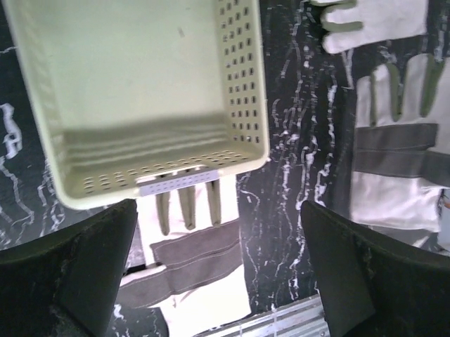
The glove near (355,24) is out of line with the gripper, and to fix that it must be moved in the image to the left.
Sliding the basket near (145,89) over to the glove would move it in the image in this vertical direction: up.
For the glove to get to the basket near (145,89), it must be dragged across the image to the left.
